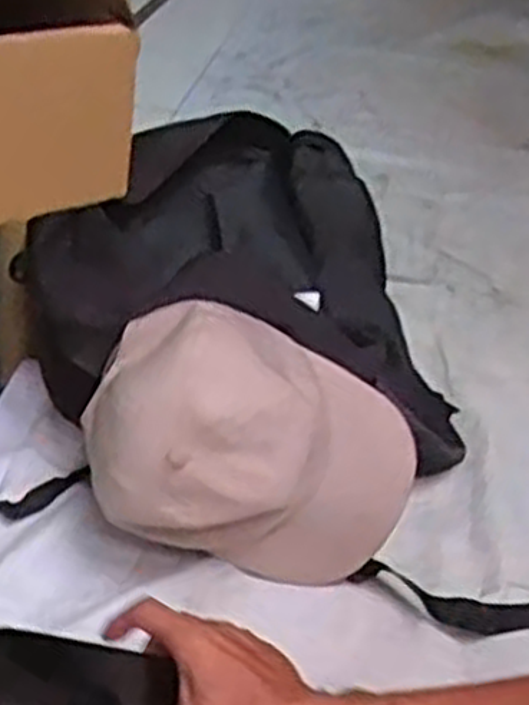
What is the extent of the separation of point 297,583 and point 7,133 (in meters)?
0.411

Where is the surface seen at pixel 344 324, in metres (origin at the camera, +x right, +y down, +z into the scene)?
(0.067, -0.023, 0.873)

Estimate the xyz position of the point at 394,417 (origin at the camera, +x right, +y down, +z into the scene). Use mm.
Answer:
(100, 51, 796)

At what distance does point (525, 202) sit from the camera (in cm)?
151.2

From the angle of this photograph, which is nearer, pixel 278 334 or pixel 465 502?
pixel 278 334

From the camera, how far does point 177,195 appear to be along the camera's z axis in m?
0.910

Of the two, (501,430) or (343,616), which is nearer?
(343,616)

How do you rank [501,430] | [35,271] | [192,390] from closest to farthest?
[192,390] → [35,271] → [501,430]

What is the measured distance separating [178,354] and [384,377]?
0.241 metres

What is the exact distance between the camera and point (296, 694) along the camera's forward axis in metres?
0.534

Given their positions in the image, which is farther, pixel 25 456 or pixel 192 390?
pixel 25 456

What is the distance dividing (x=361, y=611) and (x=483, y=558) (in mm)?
126

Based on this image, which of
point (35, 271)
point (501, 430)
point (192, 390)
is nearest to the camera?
point (192, 390)

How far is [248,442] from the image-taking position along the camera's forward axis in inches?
27.47

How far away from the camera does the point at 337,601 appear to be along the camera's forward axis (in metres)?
0.779

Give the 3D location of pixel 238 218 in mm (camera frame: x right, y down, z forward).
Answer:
(-22, -114, 904)

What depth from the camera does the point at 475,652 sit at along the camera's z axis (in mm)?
748

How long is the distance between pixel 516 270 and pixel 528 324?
4.47 inches

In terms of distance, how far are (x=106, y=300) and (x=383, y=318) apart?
24.1 centimetres

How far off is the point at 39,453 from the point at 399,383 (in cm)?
31.5

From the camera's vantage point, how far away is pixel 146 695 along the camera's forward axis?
62.9 centimetres

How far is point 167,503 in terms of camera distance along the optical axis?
0.709 m

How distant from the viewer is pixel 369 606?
771mm
